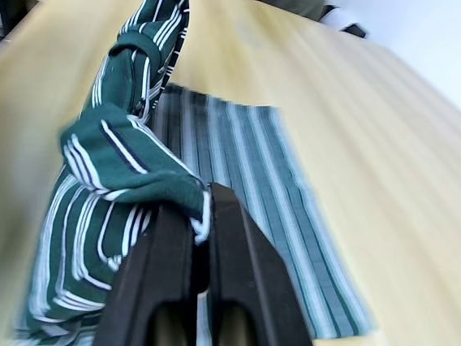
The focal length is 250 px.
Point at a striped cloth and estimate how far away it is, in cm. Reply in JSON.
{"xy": [231, 143], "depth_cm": 31.6}
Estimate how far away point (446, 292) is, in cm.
26.0
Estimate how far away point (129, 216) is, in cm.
7.9
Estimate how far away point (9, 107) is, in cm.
24.8
